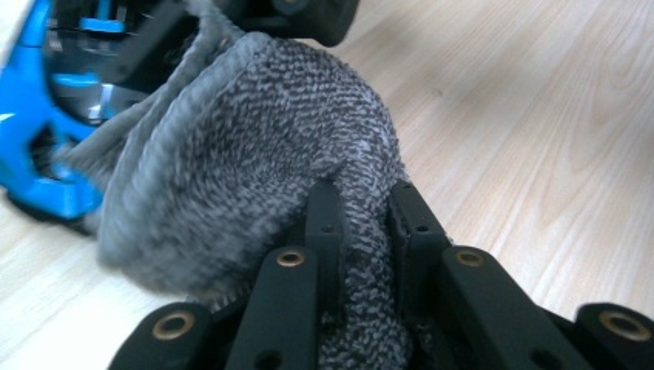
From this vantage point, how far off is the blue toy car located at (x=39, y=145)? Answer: about 4.2 in
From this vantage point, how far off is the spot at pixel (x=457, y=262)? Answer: about 2.6 in
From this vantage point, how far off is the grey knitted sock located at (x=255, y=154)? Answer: about 3.1 in
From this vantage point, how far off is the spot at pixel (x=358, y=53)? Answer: about 7.0 in
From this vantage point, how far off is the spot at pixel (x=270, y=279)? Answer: about 2.4 in
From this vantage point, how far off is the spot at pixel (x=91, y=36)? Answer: about 4.5 in
